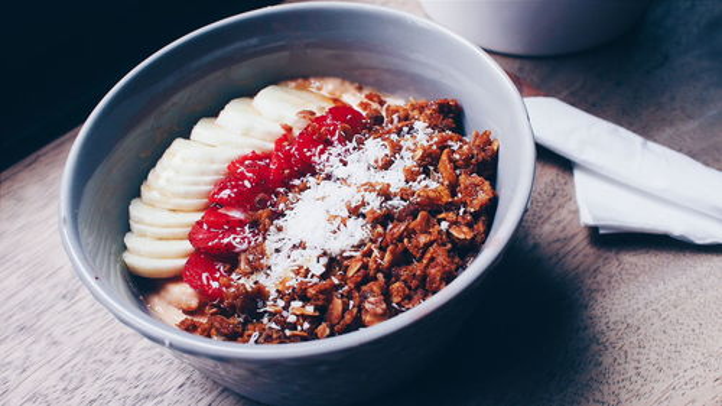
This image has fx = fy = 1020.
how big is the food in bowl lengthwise about 0.121 meters
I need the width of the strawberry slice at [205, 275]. about 0.016 meters
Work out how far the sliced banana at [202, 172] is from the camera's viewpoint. about 0.338 meters
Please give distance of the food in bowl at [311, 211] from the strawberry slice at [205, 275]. about 0.038 meters
